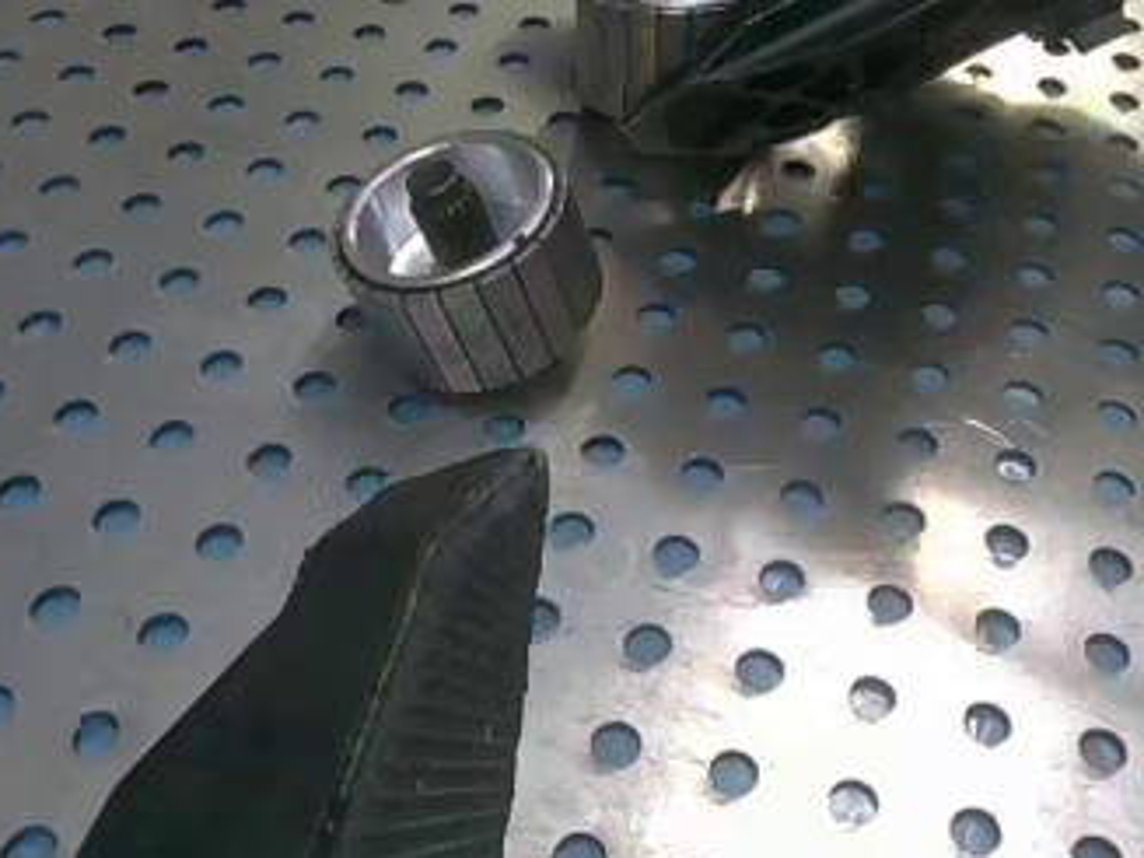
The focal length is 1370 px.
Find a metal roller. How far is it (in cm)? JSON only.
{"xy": [467, 257], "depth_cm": 19.5}
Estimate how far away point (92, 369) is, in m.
0.20
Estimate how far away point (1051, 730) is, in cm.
17.3
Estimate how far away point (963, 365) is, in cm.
21.7
